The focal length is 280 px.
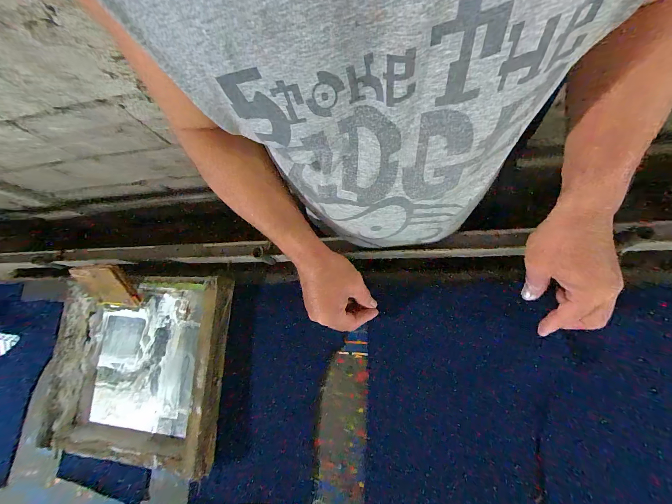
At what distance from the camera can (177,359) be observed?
19.78 inches

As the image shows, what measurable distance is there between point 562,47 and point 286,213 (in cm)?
31.3

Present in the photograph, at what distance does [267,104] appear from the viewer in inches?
9.39

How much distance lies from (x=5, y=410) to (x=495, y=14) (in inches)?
45.81

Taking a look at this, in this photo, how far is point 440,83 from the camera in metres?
0.217

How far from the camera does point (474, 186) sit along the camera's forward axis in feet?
1.073

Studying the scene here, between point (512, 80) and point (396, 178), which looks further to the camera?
point (396, 178)

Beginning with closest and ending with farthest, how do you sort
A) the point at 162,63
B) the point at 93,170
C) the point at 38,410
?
the point at 162,63
the point at 38,410
the point at 93,170

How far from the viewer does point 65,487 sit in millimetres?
537

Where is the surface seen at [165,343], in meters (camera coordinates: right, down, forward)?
(-0.314, 0.169, 0.519)

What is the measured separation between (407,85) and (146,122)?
0.905 metres

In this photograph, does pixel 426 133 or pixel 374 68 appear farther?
pixel 426 133

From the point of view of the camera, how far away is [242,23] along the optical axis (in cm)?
18.6

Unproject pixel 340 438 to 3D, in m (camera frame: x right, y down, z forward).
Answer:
(0.006, 0.274, 0.415)

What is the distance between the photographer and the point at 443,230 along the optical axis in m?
0.383

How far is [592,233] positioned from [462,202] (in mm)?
126

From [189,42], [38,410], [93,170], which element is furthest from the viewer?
[93,170]

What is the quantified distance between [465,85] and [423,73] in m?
0.036

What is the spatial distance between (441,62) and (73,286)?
708 mm

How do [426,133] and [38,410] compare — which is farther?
[38,410]

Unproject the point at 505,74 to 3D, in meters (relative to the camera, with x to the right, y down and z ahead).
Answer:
(0.127, -0.133, 0.211)

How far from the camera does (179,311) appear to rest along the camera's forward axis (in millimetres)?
519

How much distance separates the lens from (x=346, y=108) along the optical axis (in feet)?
0.795
